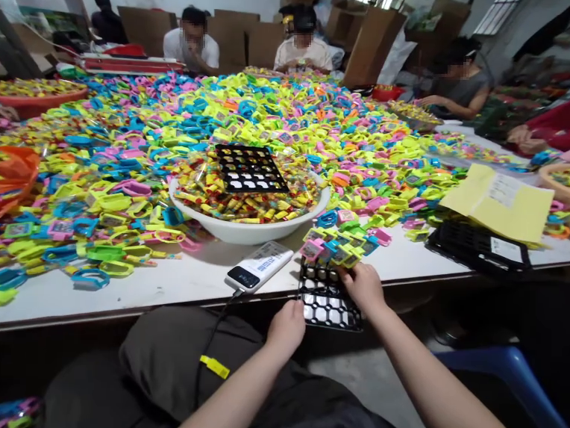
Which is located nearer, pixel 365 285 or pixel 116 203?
pixel 365 285

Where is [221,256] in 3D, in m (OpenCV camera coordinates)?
(-0.140, 0.123, 0.501)

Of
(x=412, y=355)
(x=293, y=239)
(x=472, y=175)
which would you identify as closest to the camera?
(x=412, y=355)

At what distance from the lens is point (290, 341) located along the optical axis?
353mm

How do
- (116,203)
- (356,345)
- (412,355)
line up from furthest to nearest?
1. (356,345)
2. (116,203)
3. (412,355)

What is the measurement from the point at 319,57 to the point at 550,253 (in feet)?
7.99

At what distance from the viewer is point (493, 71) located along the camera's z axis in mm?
4225

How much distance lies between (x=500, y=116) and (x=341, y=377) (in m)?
4.03

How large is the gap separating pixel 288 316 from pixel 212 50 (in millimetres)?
2557

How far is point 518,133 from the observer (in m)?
1.29

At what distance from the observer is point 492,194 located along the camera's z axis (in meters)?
0.69

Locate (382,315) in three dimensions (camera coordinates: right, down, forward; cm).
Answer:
(15.4, 21.5, 37.8)

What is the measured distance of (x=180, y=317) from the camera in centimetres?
34.2

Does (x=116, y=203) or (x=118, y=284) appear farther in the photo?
(x=116, y=203)

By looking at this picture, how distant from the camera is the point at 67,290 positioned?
40.3 centimetres

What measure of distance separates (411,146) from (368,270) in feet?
2.55

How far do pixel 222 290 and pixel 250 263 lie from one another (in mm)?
81

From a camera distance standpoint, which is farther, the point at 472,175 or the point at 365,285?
the point at 472,175

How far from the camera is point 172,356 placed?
0.994 feet

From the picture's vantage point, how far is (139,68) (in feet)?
3.69

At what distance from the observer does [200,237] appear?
0.51 meters

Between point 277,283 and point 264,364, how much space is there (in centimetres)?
17.4

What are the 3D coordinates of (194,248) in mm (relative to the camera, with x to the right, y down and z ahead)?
(-195, 99, 483)
